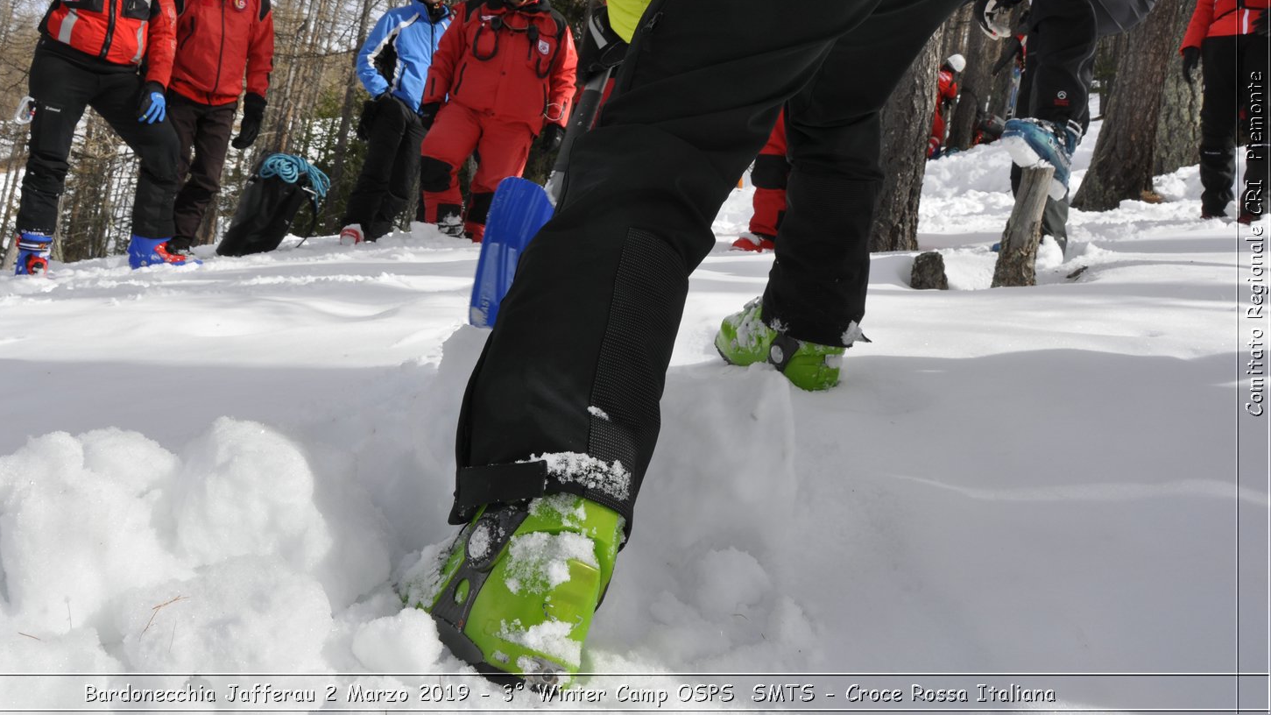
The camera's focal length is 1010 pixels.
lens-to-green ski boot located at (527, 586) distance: 43.5 inches.
